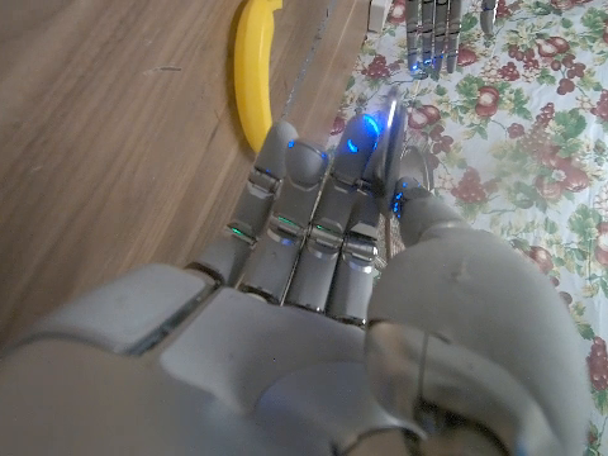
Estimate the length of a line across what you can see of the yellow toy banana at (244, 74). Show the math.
Physical size ≈ 3.7 cm
Edges: (231, 73), (269, 76)
Size in pixels = √((269 − 231)² + (76 − 73)²) = 38 px
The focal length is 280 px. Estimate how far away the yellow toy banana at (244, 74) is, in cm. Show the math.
Distance from the camera = focal length × physical size ÷ size in pixels = 280 × 3.7 ÷ 38 = 27.3 cm
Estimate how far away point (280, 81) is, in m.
0.396
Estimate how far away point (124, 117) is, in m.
0.191
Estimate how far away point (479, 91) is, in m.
0.751
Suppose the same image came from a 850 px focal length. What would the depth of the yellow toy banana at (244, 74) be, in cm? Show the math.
Distance from the camera = focal length × physical size ÷ size in pixels = 850 × 3.7 ÷ 38 = 82.8 cm
